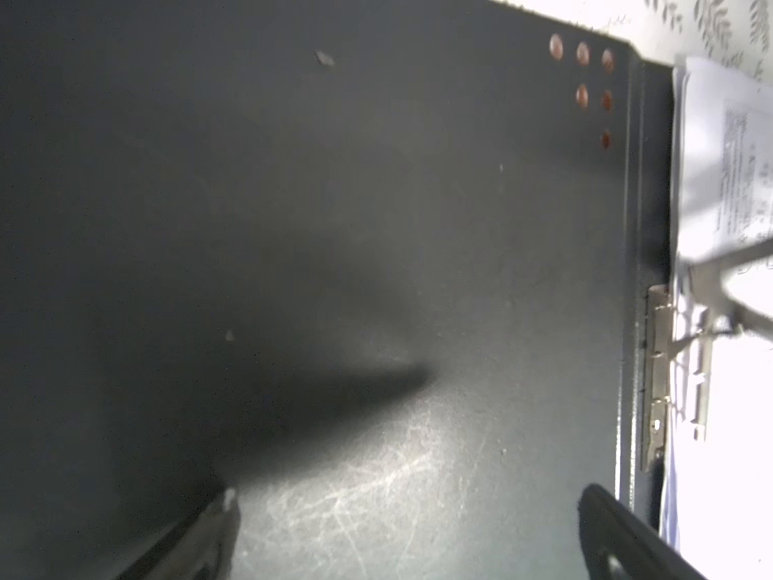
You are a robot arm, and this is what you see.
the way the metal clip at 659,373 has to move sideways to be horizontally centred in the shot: left.
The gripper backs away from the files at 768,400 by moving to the left.
